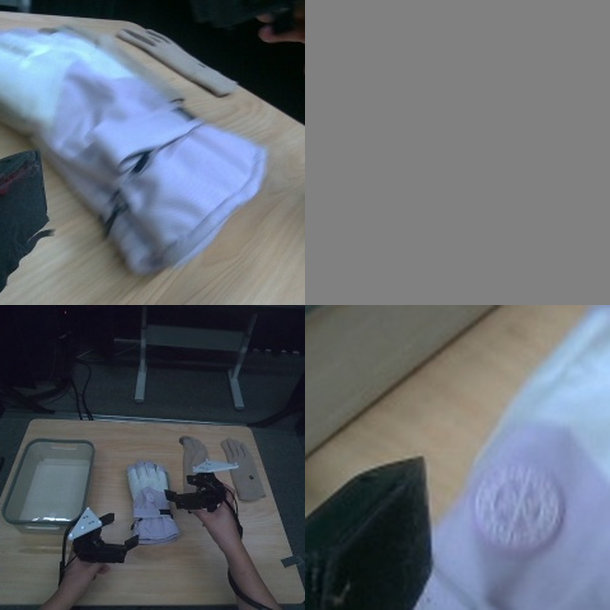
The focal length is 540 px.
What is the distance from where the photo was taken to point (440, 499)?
284 mm

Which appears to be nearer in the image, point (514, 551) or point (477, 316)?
point (514, 551)

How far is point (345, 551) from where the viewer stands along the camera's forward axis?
0.235 feet

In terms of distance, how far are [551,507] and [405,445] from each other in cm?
15.6

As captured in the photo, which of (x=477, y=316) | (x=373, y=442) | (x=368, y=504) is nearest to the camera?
(x=368, y=504)

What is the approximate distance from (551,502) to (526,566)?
22 millimetres

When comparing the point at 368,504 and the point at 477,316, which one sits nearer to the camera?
the point at 368,504

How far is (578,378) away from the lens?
0.656 ft

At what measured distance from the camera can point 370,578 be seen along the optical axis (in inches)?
3.08

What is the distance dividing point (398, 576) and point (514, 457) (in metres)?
0.104

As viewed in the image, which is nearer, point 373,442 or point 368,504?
point 368,504

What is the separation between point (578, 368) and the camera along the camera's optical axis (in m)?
0.205

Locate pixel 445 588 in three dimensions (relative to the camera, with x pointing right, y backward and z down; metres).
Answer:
(-0.003, -0.168, 0.040)

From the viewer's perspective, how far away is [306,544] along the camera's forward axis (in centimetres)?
7.2

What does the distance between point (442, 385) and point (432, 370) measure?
0.017m

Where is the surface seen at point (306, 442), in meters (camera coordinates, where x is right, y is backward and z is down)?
(-0.081, -0.329, -0.008)

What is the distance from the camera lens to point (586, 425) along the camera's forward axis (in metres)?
0.183

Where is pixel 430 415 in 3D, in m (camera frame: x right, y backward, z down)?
(-0.014, -0.325, -0.024)

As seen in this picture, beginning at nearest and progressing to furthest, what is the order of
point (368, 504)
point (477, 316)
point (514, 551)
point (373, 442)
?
point (368, 504) < point (514, 551) < point (373, 442) < point (477, 316)

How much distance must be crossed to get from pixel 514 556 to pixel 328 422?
191mm

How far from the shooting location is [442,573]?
172mm

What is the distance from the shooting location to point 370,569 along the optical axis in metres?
0.078
